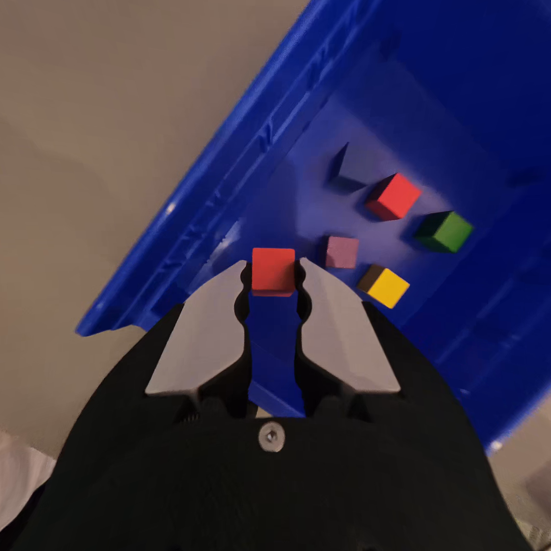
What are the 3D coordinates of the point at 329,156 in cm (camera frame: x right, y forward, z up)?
(4.6, 19.6, 10.1)

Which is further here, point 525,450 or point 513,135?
point 525,450

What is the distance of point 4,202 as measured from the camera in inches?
7.48

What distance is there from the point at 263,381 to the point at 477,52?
0.888 feet

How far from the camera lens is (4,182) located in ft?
0.615

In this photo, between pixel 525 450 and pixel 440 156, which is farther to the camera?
pixel 525 450

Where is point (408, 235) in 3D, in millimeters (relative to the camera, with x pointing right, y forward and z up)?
(120, 210, 37)

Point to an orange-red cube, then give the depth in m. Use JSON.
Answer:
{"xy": [273, 269], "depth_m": 0.132}

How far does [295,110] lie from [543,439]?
1.368 feet

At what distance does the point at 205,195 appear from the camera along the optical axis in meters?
0.118

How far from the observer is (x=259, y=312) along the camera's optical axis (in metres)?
0.215

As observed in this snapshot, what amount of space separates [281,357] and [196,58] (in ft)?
0.859

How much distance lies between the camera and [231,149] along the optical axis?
0.108m

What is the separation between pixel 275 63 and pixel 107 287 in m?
0.120

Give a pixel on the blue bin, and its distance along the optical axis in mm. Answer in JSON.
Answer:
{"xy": [447, 89], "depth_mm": 180}

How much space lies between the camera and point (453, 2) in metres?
0.139

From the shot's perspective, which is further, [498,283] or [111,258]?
[111,258]

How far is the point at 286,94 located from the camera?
0.119m

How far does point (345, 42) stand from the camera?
0.452 ft
